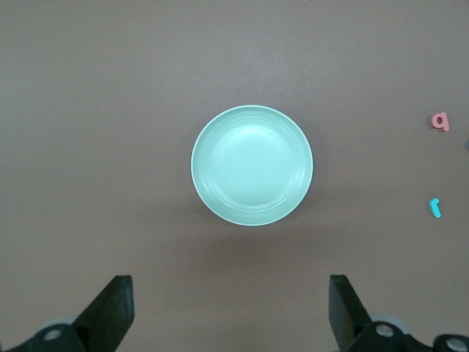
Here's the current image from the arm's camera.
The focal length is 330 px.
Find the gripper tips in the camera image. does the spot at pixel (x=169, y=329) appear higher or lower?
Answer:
lower
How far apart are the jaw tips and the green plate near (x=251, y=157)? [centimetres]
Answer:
39.6
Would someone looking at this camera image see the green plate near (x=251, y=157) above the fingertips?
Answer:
yes
